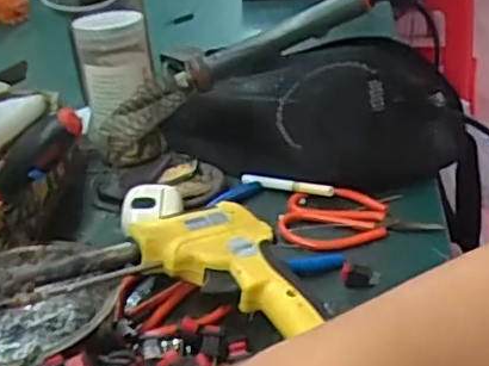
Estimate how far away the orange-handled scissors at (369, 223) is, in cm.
52.8
